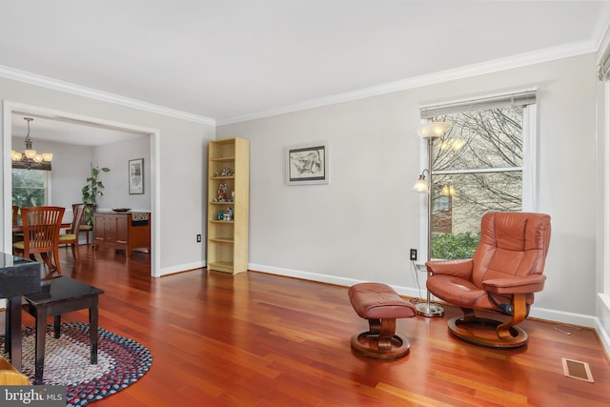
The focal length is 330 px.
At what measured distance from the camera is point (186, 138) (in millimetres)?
5039

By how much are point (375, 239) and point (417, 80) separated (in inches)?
70.9

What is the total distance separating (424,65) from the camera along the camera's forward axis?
3.21 metres

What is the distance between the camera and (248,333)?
2.68 metres

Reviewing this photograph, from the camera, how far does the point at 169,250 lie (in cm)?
482

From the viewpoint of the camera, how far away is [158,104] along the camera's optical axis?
4.52 meters

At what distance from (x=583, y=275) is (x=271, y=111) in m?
3.95

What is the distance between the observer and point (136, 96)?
13.7 ft

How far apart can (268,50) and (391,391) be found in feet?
8.92

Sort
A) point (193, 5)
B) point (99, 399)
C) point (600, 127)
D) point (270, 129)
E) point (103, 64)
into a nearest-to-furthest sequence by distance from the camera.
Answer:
point (99, 399) → point (193, 5) → point (600, 127) → point (103, 64) → point (270, 129)

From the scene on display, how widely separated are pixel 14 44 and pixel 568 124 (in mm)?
4694

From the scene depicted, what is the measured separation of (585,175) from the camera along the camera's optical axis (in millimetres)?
2797

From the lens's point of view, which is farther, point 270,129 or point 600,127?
point 270,129

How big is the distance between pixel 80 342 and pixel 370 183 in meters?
3.10

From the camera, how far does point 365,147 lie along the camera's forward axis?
395cm

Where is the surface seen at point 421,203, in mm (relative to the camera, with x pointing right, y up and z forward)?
(1245, 0, 3551)

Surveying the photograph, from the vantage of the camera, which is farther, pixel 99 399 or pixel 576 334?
pixel 576 334

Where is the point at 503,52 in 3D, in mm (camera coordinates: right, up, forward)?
(1764, 1336, 2955)

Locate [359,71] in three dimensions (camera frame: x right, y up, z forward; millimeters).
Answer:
(555, 1341, 3371)

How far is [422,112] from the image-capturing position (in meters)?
3.52

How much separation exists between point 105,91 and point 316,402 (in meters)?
4.05

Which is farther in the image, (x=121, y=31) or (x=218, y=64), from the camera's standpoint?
(x=218, y=64)

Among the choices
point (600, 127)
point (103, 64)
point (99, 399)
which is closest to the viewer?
point (99, 399)
